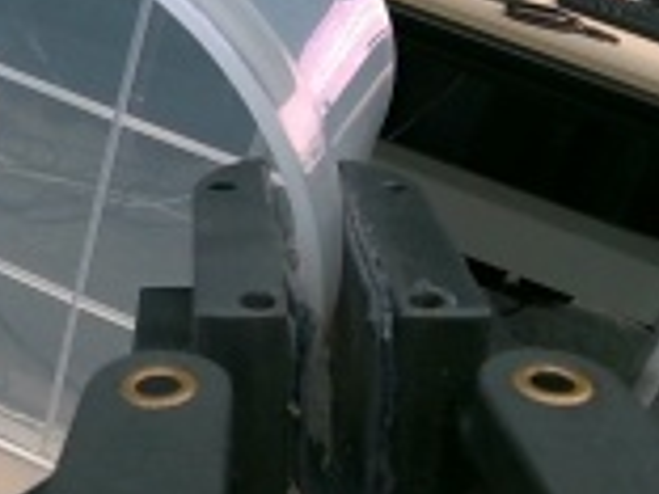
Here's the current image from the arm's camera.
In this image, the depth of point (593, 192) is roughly 1.91 m.
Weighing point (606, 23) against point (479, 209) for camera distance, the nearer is point (606, 23).
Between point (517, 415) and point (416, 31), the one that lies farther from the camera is point (416, 31).
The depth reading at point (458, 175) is 1.63 m.
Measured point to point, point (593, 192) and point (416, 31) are 1.07 m apart.
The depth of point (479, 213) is 1.62 m.
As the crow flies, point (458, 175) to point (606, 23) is 0.47 m.
